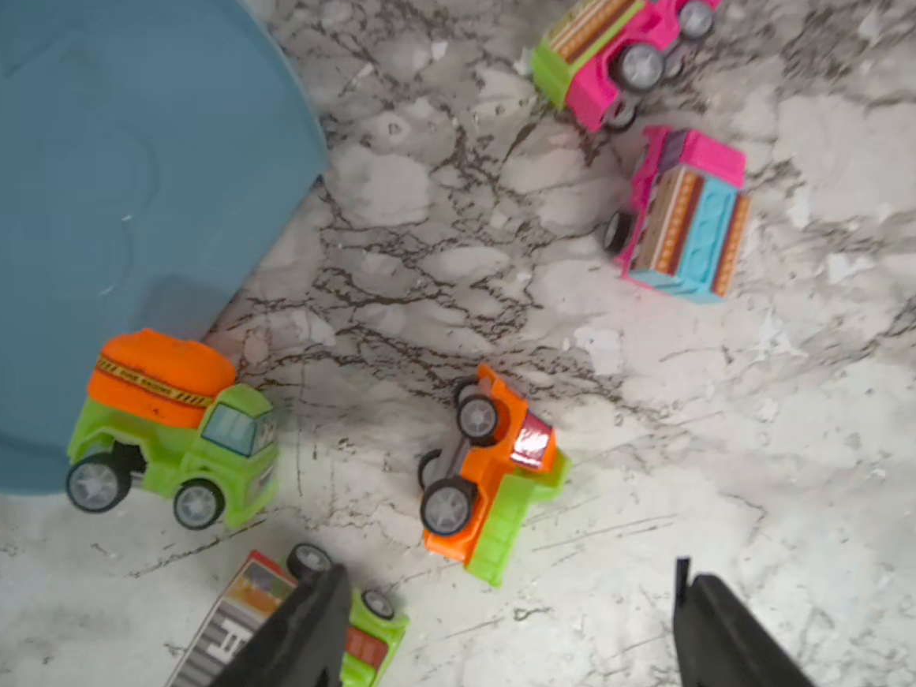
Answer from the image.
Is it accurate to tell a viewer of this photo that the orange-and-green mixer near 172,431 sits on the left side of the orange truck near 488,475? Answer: yes
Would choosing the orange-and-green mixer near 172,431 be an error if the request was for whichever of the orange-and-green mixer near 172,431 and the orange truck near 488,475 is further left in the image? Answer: no
